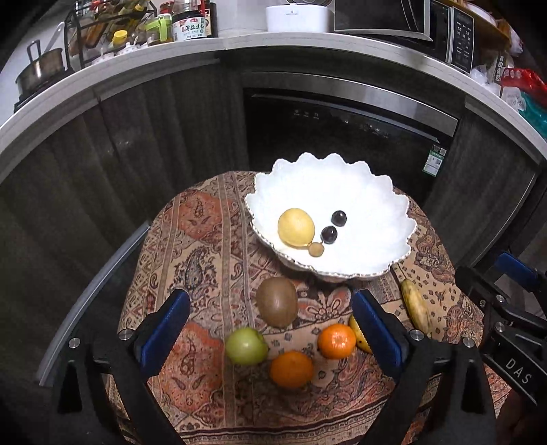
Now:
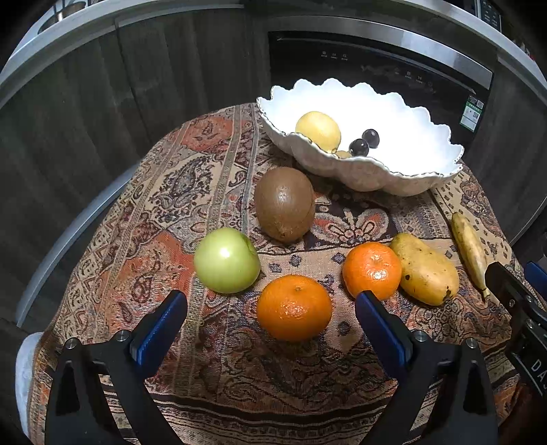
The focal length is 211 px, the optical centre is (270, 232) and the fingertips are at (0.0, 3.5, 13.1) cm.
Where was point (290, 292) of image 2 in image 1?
[288, 364]
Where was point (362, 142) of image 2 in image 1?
[332, 229]
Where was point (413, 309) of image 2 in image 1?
[367, 356]
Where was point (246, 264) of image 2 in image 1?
[259, 349]
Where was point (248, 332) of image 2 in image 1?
[266, 384]
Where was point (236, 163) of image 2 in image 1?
[232, 254]
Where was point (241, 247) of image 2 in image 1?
[254, 339]
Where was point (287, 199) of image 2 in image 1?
[280, 305]
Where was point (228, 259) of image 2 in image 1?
[248, 347]
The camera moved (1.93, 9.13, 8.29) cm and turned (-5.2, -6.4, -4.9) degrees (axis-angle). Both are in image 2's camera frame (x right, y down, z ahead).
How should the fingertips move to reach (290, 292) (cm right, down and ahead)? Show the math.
In image 1: (288, 364)
Lens distortion: too large to triangulate
Depth by eye ≈ 12.1 cm
Right of the camera = (x − centre x) × depth ÷ focal length = (290 − 270) × 12.1 ÷ 211 = 1.1 cm
Down from the camera = (y − centre y) × depth ÷ focal length = (292 − 232) × 12.1 ÷ 211 = 3.4 cm
Offset = (right, down, depth) − fingertips = (1.1, 3.4, 12.1) − (0.0, 3.5, 13.1) = (1.1, -0.1, -1.0) cm
Between the fingers? yes
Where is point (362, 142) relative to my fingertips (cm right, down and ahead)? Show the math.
In image 1: (332, 229)
Lens distortion: too large to triangulate
Depth by eye ≈ 23.2 cm
Right of the camera ≈ 11.6 cm
Down from the camera ≈ -11.4 cm
Offset = (right, down, depth) − fingertips = (11.6, -11.4, 23.2) − (0.0, 3.5, 13.1) = (11.6, -14.9, 10.1) cm
Between the fingers? no
